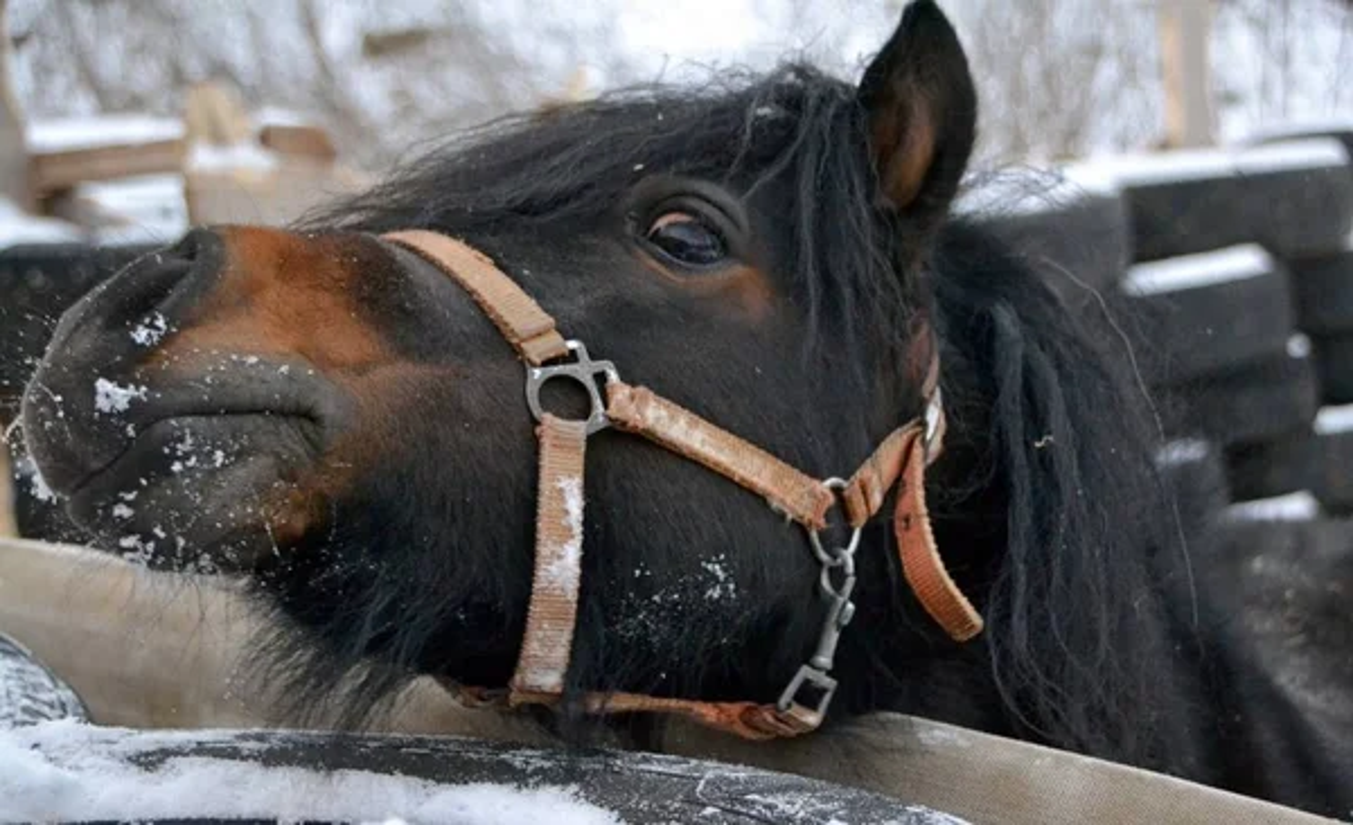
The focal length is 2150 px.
The scene depth at the halter near (x=722, y=460) is 116 centimeters.
The range from the camera to the metal buckle near (x=830, y=623) is 121 centimeters.
The buckle near (x=576, y=375) has a depth from the camera of 112 centimeters.
Comparing the point at (x=1036, y=314) and the point at (x=370, y=341), the smaller distance from the camera belongs to the point at (x=370, y=341).
The z-distance from the camera to the point at (x=120, y=445) is 98 centimeters.
In this image, the depth of the point at (x=934, y=382) is roughly 126 centimeters.
